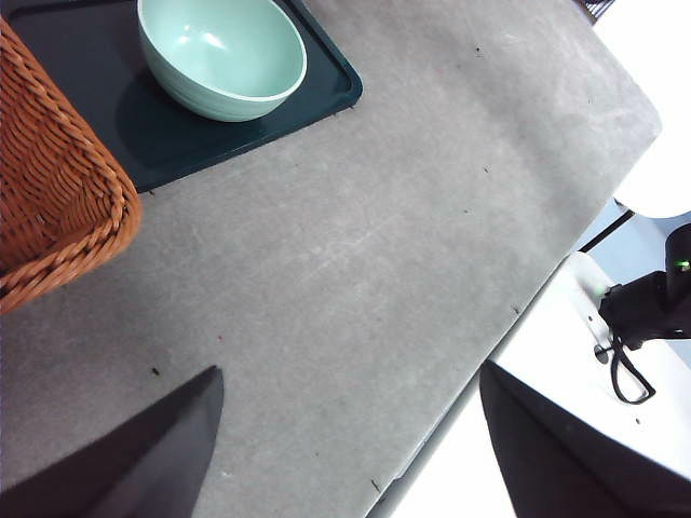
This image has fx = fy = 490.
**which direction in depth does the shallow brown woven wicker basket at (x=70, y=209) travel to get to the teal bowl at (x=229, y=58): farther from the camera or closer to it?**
farther

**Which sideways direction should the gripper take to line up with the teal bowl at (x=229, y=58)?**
left

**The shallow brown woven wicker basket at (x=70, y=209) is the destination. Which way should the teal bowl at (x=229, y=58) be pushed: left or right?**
left

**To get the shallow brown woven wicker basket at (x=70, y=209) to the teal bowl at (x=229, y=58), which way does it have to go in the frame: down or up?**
up

